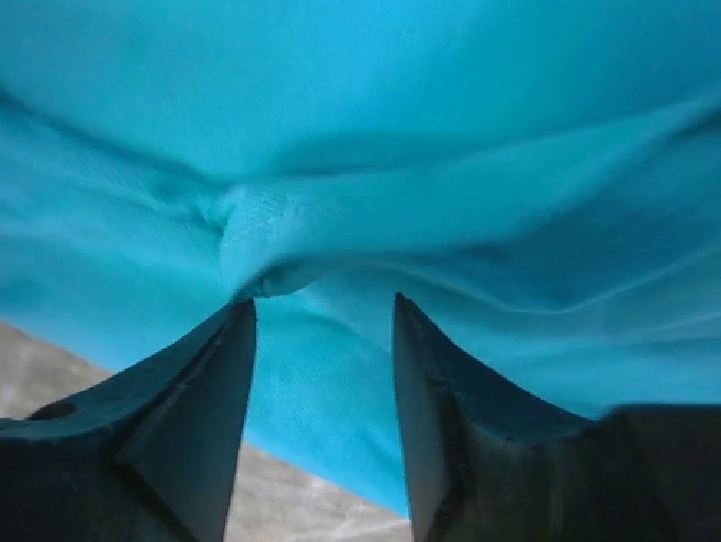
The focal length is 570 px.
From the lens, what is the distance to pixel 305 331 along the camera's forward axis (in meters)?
0.193

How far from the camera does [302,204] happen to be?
163mm

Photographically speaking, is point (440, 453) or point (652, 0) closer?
point (440, 453)

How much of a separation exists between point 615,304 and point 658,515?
0.141 m

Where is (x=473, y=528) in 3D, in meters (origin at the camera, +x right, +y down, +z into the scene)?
(0.012, 0.027, 0.061)

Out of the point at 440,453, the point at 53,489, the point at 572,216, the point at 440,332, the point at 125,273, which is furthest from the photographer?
the point at 125,273

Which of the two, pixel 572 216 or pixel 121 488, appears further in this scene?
pixel 572 216

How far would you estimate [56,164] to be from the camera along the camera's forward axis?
176mm

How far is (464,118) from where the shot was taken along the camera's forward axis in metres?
0.151

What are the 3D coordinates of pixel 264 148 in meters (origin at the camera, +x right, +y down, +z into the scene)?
(-0.029, -0.037, 0.167)

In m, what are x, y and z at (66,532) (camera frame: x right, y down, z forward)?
(-0.030, 0.027, 0.057)

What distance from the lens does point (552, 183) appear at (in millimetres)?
150

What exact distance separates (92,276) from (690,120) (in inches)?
7.52

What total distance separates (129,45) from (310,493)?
184mm

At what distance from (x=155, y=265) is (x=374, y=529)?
0.144 meters

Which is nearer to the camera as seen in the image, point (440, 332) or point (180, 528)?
point (180, 528)

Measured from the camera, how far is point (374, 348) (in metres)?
0.190

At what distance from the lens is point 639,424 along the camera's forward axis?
34mm

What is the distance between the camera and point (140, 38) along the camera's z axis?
0.157 meters

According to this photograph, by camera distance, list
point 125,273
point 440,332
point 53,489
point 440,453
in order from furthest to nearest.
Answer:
point 125,273
point 440,332
point 440,453
point 53,489

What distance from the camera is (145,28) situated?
0.509 feet

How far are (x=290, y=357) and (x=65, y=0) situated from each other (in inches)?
5.13

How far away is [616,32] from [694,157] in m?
0.037
